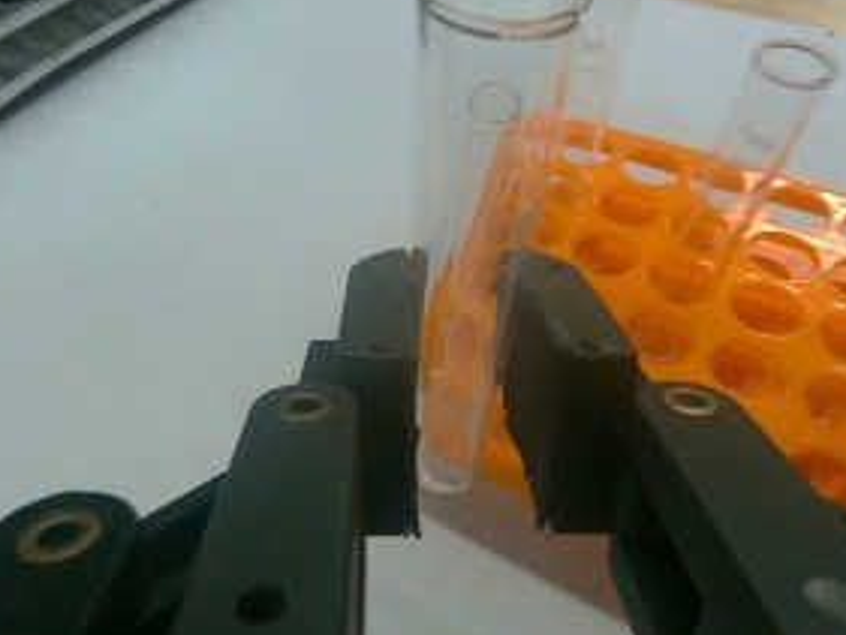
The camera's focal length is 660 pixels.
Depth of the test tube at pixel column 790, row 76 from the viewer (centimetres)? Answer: 12.5 centimetres
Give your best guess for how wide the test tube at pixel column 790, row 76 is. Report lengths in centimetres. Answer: 1.5 centimetres
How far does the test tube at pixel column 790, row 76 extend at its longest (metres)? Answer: 0.070 metres
